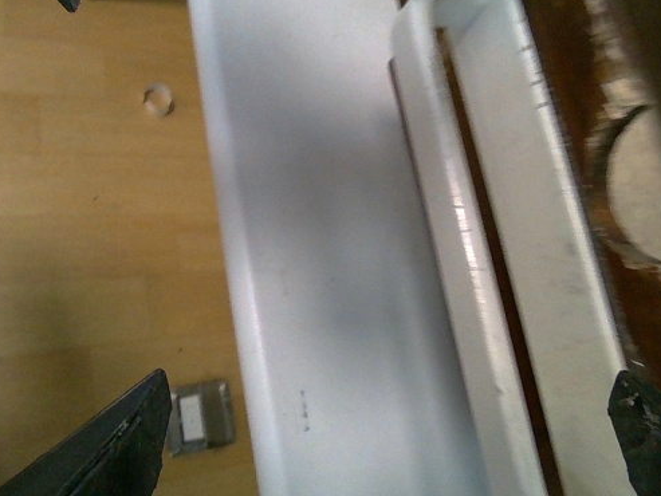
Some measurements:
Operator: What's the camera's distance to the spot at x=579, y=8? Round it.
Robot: approx. 14 cm
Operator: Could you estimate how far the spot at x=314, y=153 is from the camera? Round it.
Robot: approx. 33 cm
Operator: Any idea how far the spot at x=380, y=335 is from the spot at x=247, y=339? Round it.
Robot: approx. 8 cm
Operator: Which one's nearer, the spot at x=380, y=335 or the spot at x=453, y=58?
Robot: the spot at x=453, y=58
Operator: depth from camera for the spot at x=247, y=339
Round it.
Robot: approx. 28 cm
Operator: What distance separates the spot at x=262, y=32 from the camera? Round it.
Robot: approx. 34 cm
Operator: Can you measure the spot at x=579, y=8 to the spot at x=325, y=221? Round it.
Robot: approx. 19 cm
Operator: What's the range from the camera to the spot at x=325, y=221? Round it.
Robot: approx. 31 cm
